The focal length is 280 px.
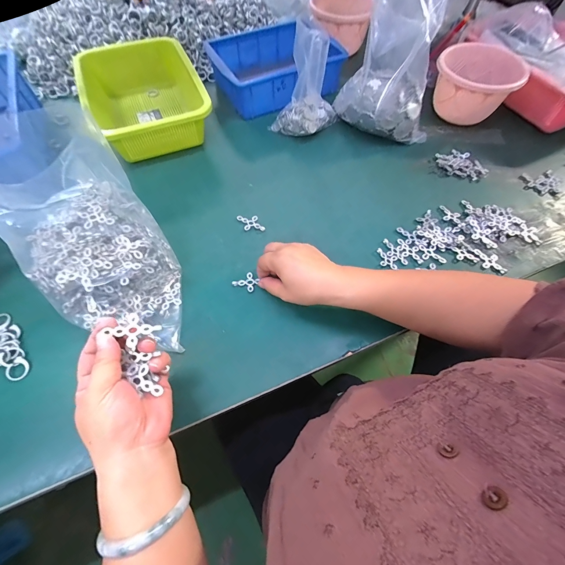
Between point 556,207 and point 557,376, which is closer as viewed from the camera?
point 557,376

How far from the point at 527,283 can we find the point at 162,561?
40.9cm

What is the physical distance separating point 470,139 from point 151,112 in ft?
2.038

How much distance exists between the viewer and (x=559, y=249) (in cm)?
43.0

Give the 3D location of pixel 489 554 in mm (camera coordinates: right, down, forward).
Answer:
(104, 136, 142)

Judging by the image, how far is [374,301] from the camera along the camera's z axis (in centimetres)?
31.2

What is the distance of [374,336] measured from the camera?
1.178 ft

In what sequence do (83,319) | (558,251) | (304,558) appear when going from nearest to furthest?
(304,558) < (83,319) < (558,251)

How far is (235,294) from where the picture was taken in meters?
0.381

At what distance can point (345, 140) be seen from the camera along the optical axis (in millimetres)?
528

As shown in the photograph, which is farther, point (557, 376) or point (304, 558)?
point (557, 376)

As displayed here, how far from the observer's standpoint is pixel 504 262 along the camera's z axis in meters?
0.412

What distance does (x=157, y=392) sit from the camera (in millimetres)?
254

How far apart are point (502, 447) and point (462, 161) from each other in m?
0.484

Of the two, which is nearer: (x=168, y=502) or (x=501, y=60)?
(x=168, y=502)

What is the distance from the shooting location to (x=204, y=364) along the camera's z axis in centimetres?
34.5

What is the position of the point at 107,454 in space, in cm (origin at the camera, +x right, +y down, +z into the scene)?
(-13.4, 13.1, 21.7)

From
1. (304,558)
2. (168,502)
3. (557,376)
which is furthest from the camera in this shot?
(168,502)

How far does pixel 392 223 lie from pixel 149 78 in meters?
0.567

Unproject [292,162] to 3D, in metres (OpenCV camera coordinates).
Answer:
(0.018, -0.210, 0.498)

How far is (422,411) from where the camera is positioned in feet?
0.742

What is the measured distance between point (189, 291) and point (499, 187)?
53.3 cm

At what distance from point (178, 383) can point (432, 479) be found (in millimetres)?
266
